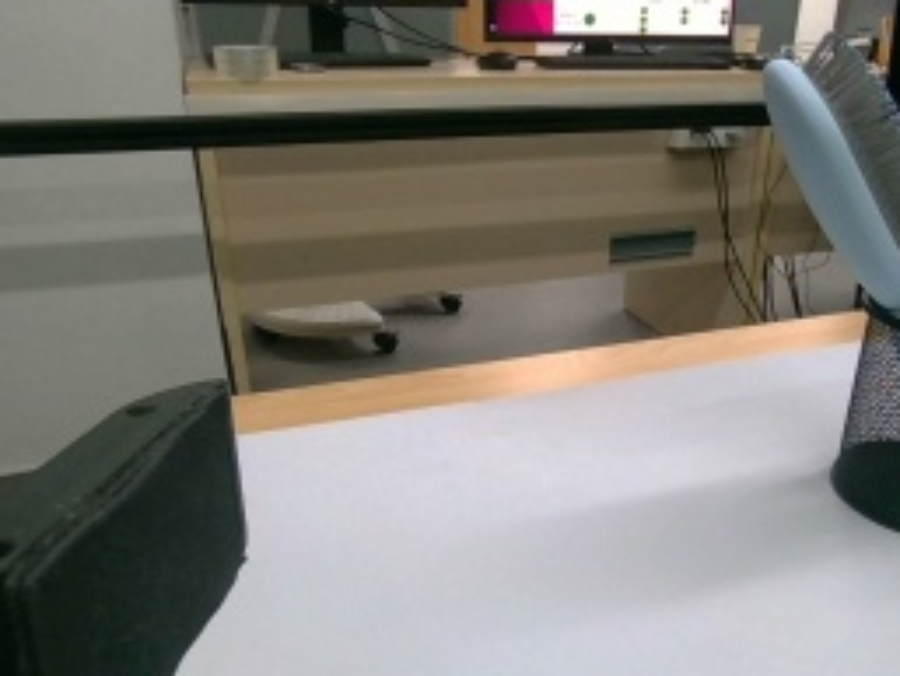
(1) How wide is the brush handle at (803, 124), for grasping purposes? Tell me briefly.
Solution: Looks like 2.2cm.
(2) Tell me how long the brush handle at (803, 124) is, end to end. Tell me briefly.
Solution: I make the brush handle at (803, 124) about 11.4cm.
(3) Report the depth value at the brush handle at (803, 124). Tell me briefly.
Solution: The depth is 28.7cm.
